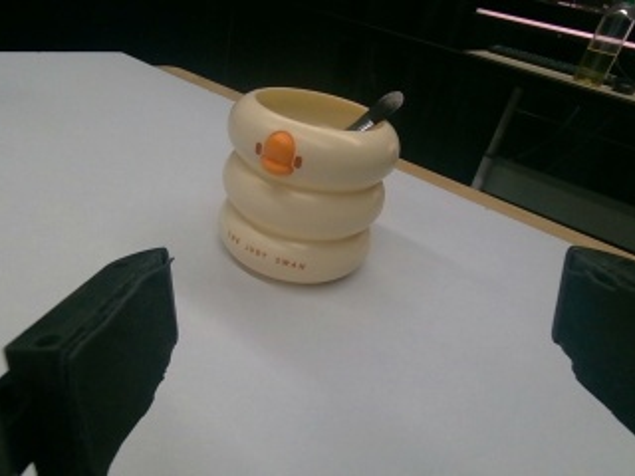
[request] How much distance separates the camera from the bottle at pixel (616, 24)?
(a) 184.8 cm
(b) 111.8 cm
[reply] b
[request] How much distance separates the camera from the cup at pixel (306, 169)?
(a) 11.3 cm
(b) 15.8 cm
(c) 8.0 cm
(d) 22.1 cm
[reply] d
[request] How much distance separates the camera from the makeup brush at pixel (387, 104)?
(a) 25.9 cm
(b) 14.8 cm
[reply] a
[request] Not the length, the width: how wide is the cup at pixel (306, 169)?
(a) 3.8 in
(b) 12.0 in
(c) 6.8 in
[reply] a
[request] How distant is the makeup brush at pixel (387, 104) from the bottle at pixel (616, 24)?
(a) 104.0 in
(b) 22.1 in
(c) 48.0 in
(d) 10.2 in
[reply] c
